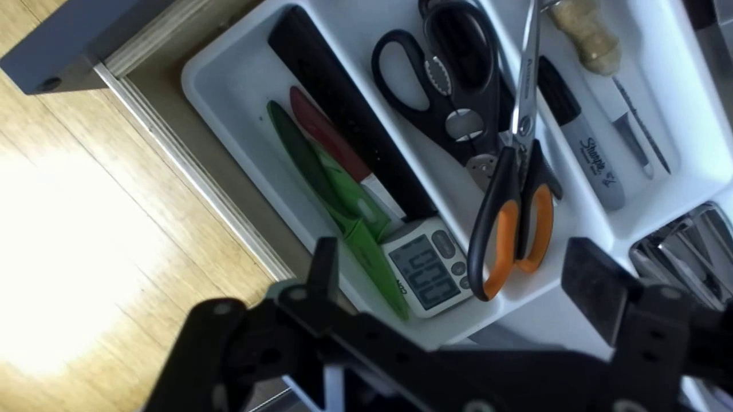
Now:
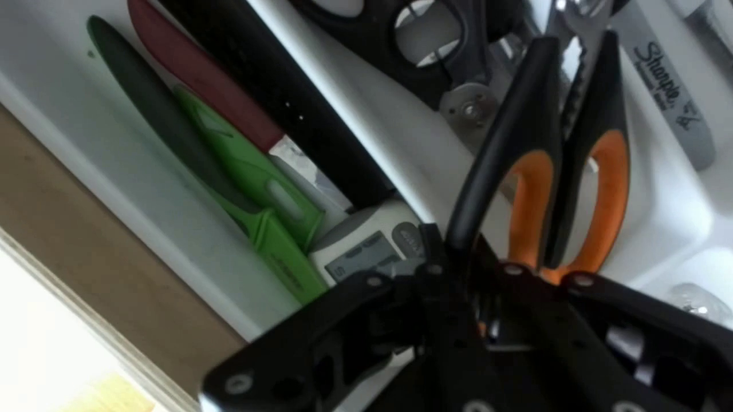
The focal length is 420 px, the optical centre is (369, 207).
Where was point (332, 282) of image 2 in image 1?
[392, 264]
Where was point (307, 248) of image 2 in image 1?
[378, 241]
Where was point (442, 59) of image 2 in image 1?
[471, 139]
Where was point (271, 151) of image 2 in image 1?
[362, 182]
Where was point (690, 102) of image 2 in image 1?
[611, 172]
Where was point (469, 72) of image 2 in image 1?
[486, 148]
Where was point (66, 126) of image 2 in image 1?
[260, 166]
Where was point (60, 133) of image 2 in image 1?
[259, 171]
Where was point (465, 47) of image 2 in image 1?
[485, 135]
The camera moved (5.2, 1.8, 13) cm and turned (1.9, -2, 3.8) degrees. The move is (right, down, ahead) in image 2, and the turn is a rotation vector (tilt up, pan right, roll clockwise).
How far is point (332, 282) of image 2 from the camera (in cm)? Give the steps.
Match in image 1: (392, 264)
Lens distortion: small
Without the rotation = (392, 264) rotated by (-1.9, 2, -3.8) degrees = (411, 276)
Parallax in x = 411 − 332 = 79 px
Pixels from centre = 411 − 369 = 42 px
Depth = (focal length × move right − pixels from centre × move ahead) ÷ parallax = (420 × 5.2 − 42 × 13) ÷ 79 = (2184 − 546) ÷ 79 = 1638 ÷ 79 = 20.7 cm
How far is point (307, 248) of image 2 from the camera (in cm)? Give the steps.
Match in image 1: (378, 241)
Lens distortion: small
Without the rotation = (378, 241) rotated by (-1.9, 2, -3.8) degrees = (395, 254)
Parallax in x = 395 − 307 = 88 px
Pixels from centre = 395 − 369 = 26 px
Depth = (focal length × move right − pixels from centre × move ahead) ÷ parallax = (420 × 5.2 − 26 × 13) ÷ 88 = (2184 − 338) ÷ 88 = 1846 ÷ 88 = 21.0 cm
